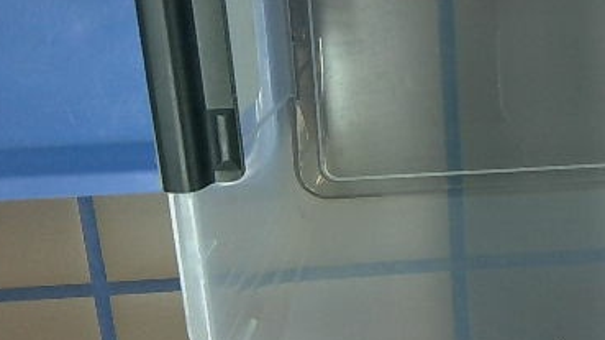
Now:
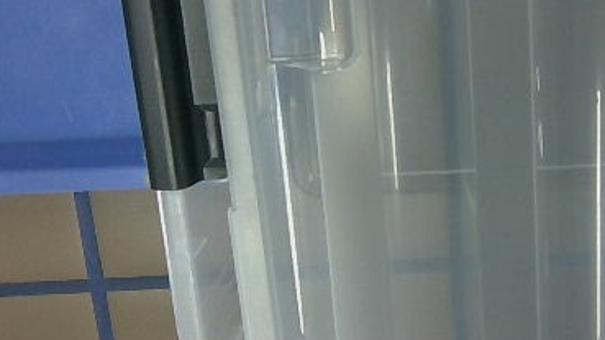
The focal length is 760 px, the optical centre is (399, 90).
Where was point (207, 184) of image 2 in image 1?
[218, 187]
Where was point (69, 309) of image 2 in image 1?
[73, 313]
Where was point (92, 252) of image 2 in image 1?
[95, 256]
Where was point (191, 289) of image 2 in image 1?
[201, 290]
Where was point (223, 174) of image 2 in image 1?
[237, 176]
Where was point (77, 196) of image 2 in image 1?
[81, 201]
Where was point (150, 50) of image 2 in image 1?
[163, 55]
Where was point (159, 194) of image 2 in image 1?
[172, 197]
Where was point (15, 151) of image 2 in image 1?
[19, 157]
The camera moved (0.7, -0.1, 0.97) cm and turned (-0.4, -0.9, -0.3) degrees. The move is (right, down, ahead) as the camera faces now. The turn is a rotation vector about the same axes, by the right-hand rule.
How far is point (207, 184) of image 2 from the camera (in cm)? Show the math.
Same point in image 1: (218, 187)
Lens distortion: small
Corrected for the turn = (218, 187) rotated by (0.4, 0.9, 0.3) degrees = (230, 180)
Disparity in x = 230 - 207 = 23 px
Pixels from centre = 230 - 399 = -169 px
Depth = (focal length · move right - pixels from centre · move ahead) / disparity = (760 · 0.7 - (-169) · 0.97) / 23 = (532 - (-163.93)) / 23 = 695.93 / 23 = 30.3 cm
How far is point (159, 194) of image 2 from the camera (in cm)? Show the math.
Same point in image 1: (172, 197)
Lens distortion: small
Corrected for the turn = (172, 197) rotated by (0.4, 0.9, 0.3) degrees = (185, 190)
Disparity in x = 185 - 159 = 26 px
Pixels from centre = 185 - 399 = -214 px
Depth = (focal length · move right - pixels from centre · move ahead) / disparity = (760 · 0.7 - (-214) · 0.97) / 26 = (532 - (-207.58)) / 26 = 739.58 / 26 = 28.4 cm
